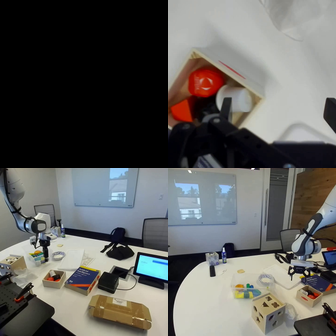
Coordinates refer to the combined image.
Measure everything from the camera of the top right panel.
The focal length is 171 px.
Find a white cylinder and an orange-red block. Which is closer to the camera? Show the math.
White cylinder: pixel (240, 99), depth ≈ 25.5 cm
Orange-red block: pixel (181, 110), depth ≈ 29.1 cm
Compare the depths: 25.5 < 29.1
Answer: white cylinder
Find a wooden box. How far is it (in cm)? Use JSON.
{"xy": [233, 64], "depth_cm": 31.3}
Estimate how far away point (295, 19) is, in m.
0.281
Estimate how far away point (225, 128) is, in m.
0.105
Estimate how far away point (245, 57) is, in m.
0.308
